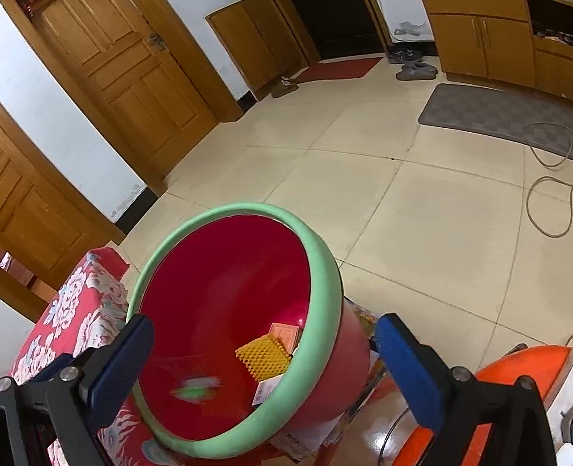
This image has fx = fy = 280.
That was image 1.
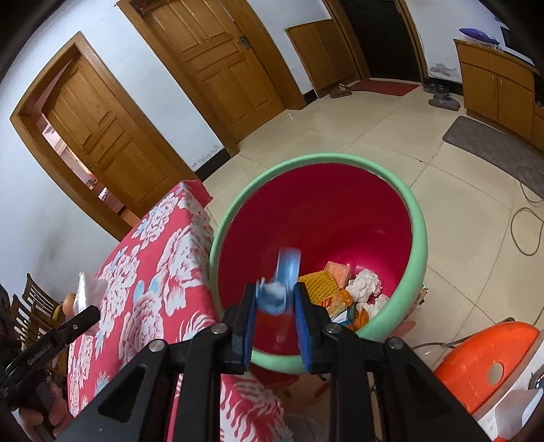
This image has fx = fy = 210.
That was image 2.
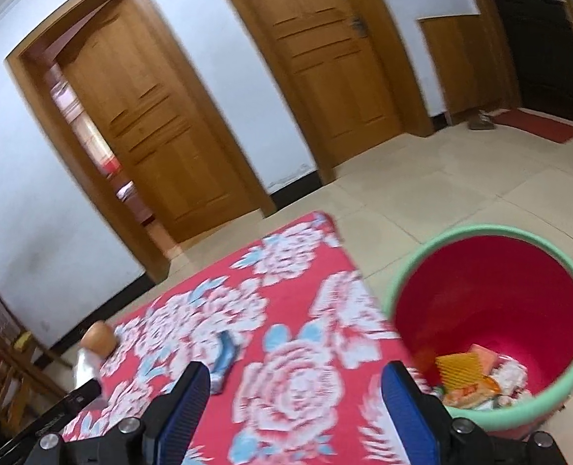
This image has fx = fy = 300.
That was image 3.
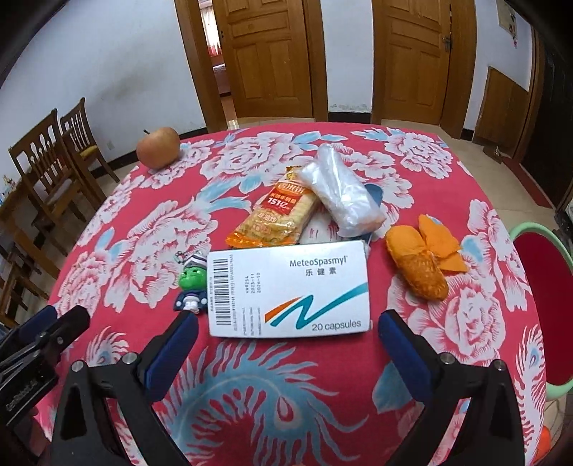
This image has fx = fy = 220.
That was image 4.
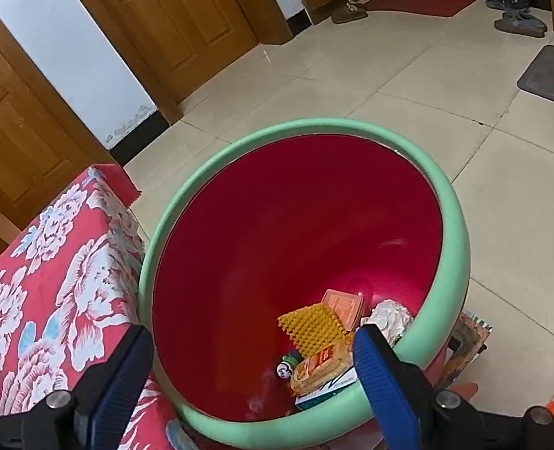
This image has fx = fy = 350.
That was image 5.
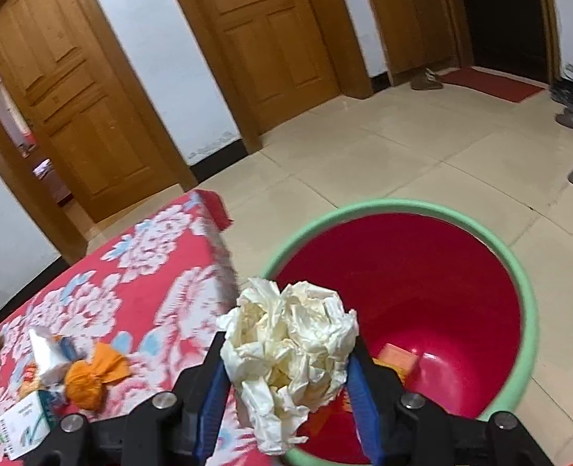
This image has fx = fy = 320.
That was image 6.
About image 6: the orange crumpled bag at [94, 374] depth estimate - 0.23 m.
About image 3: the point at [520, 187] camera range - 1.13 m.
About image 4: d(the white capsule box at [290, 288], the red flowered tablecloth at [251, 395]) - 0.07 m.
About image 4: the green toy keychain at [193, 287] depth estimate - 0.13 m.
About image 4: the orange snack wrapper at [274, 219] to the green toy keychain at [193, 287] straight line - 0.07 m.
